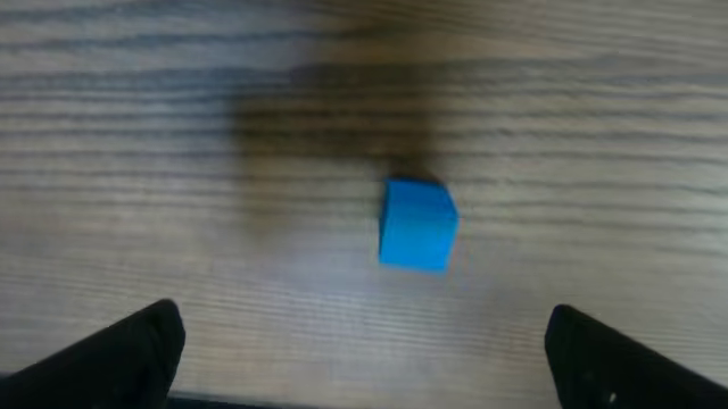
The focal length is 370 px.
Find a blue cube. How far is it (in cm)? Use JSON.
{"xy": [418, 225], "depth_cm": 13.5}
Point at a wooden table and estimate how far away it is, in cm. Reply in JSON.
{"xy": [172, 136], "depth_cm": 15.1}
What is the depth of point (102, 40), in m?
0.14
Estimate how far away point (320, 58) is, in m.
0.14
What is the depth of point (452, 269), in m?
0.17
